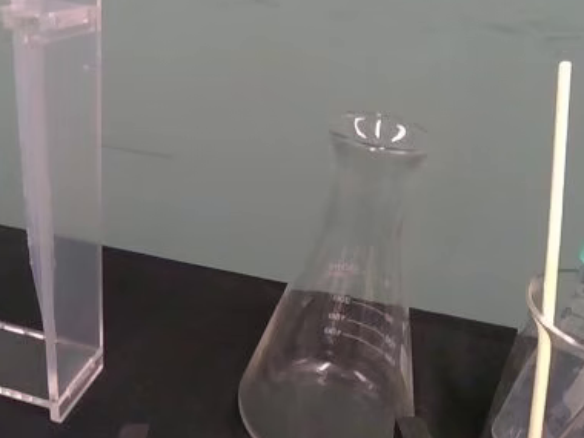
From the look of it, the conical flask @ x=341, y=328 is 24.7 centimeters from the camera.
The cream stick @ x=549, y=282 has a depth from the camera of 25.7 centimeters.
Looking through the camera, the surface at x=446, y=165 is about 63.2 centimeters away.
Going straight from the conical flask @ x=341, y=328 to the surface at x=446, y=165 covers 42.0 centimeters.
In this photo, of the surface at x=483, y=73 and the surface at x=211, y=246, the one closer to the camera is the surface at x=483, y=73.
The range from the camera to the surface at x=331, y=19 is 59.2 centimeters.
